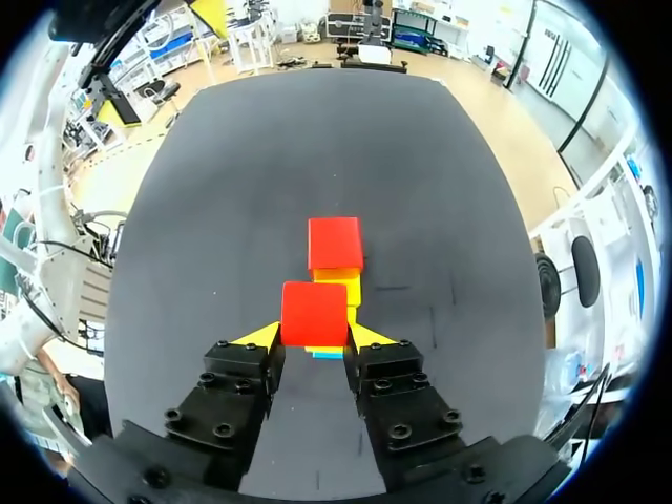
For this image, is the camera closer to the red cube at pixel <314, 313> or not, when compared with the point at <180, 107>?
Yes

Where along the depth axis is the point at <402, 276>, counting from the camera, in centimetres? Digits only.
23.0

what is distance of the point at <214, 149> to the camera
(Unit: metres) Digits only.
0.321

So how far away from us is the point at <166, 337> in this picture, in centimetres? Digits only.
20.7

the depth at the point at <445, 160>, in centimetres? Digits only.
29.4

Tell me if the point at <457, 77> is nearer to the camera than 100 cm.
No

